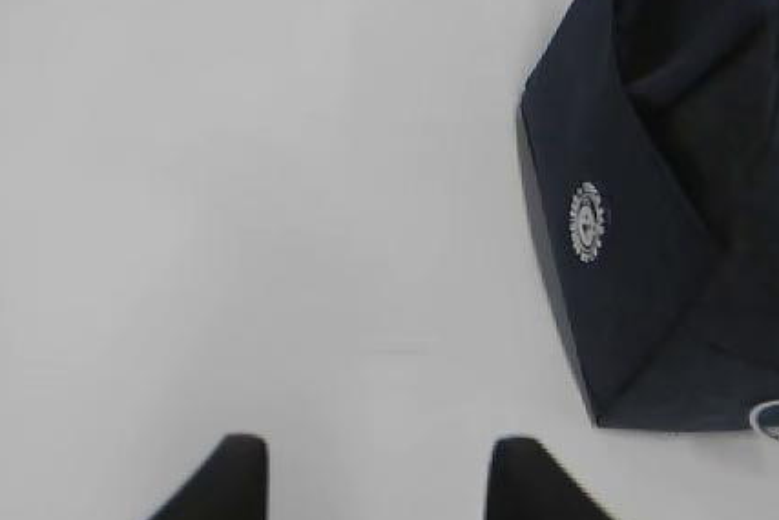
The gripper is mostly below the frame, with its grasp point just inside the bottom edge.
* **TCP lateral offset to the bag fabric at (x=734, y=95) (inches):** 4.5 right
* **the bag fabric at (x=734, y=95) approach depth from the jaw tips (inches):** 7.3
